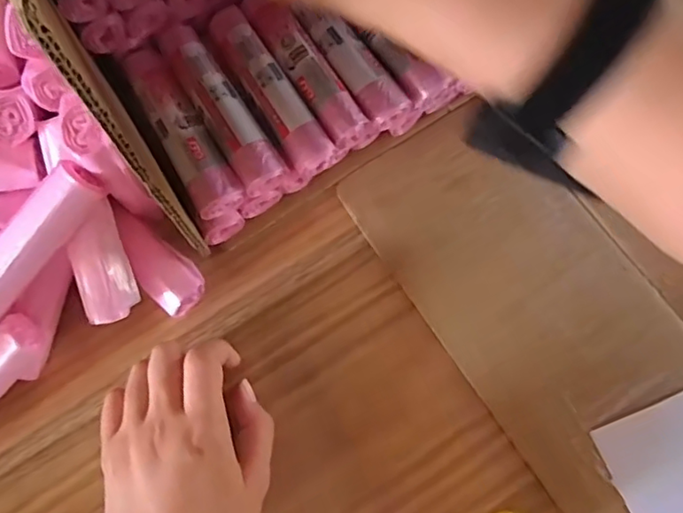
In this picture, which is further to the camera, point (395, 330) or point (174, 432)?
point (395, 330)

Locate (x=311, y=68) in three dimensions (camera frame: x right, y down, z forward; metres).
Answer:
(-0.019, -0.117, 0.356)

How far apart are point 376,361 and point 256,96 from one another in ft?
0.600

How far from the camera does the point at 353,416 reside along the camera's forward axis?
1.218 feet

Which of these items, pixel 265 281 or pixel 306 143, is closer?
pixel 306 143

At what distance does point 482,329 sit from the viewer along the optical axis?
377 millimetres

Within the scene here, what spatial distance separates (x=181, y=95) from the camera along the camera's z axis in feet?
1.184

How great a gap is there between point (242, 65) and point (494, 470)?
29.0 centimetres

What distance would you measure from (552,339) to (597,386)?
0.117ft

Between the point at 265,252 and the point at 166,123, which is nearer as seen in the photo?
the point at 166,123

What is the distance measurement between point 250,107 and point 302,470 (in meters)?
0.224

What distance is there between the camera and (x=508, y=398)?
369 mm

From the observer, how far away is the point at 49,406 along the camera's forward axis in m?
0.367

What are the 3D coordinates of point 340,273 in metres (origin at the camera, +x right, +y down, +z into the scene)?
(-0.001, 0.010, 0.389)

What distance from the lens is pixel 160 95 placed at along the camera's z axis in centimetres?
35.6

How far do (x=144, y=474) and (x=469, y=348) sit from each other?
0.662 ft

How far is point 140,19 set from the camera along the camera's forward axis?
0.348 metres

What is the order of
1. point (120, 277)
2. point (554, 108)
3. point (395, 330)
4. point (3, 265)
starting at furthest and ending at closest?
1. point (395, 330)
2. point (120, 277)
3. point (3, 265)
4. point (554, 108)

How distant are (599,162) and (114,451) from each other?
28.7 centimetres

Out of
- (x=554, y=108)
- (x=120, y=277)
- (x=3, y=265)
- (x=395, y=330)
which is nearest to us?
(x=554, y=108)

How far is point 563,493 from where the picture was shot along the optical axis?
35.5cm

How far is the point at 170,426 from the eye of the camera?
322mm

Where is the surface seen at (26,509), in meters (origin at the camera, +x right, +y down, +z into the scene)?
(-0.188, 0.150, 0.353)
